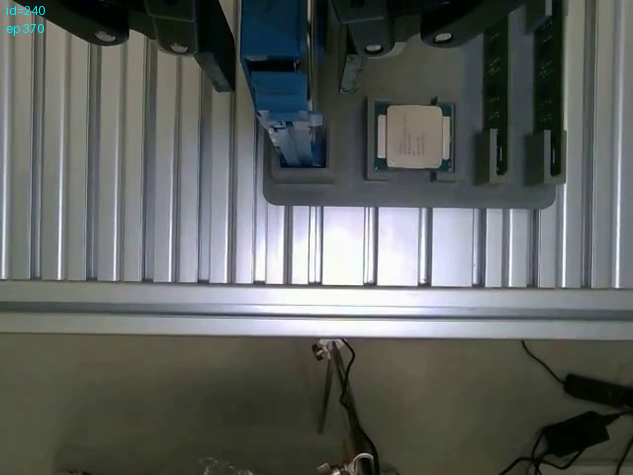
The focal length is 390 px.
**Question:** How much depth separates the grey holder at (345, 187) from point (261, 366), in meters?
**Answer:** approx. 0.861 m

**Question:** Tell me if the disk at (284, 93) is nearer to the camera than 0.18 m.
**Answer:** yep

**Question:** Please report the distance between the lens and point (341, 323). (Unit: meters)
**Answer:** approx. 0.278 m

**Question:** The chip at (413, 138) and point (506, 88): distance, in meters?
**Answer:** approx. 0.064 m

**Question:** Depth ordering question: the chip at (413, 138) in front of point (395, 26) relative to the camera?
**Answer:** nope

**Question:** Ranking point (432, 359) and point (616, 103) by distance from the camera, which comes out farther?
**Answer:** point (432, 359)

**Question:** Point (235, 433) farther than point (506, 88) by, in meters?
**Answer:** approx. 0.894 m

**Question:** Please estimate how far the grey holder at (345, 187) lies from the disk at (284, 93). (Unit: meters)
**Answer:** approx. 0.156 m

